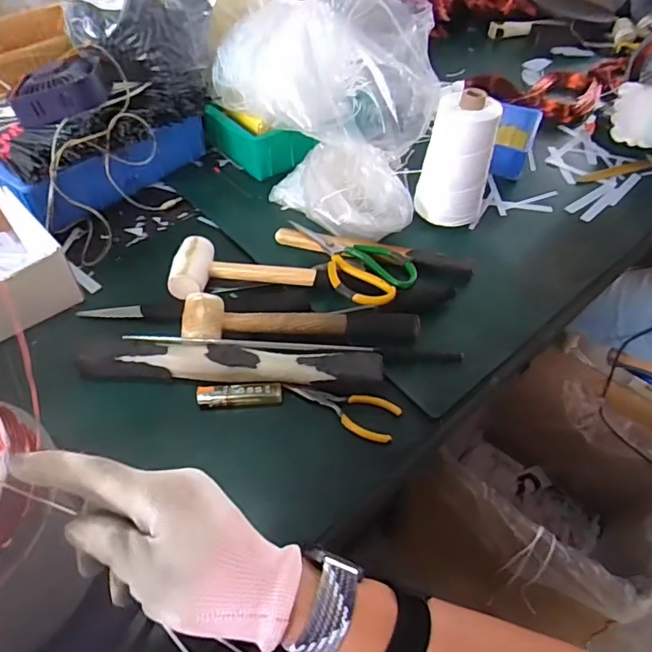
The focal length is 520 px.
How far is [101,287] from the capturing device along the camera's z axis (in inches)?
25.73

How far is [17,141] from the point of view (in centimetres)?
68.9

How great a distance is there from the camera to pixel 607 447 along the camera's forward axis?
95.6 cm

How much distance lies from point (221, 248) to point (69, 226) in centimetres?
22.0

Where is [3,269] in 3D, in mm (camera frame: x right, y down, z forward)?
(-387, -68, 629)

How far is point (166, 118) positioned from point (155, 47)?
115 mm

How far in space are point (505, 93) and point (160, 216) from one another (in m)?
0.686

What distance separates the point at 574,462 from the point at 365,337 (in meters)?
0.729

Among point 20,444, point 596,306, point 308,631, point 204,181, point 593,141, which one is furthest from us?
point 596,306

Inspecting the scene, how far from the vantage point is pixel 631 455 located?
91.1 centimetres

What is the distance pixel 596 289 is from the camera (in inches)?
27.66

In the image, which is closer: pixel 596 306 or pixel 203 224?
pixel 203 224

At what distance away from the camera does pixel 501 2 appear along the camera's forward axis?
1288mm

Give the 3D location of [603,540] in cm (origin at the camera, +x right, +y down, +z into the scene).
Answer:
(58.3, 45.1, 110.3)

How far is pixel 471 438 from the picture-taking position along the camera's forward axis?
1.257 m

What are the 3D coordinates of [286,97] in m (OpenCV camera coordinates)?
(-0.054, -0.307, 0.706)

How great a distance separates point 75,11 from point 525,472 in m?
1.248

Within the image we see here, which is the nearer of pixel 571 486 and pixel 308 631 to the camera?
pixel 308 631

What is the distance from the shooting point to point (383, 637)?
0.960ft

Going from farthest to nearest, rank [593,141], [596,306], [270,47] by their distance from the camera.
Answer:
[596,306] > [593,141] > [270,47]

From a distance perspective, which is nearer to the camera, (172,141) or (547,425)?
(172,141)

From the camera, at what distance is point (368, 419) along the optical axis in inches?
21.12

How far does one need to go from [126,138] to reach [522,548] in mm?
802
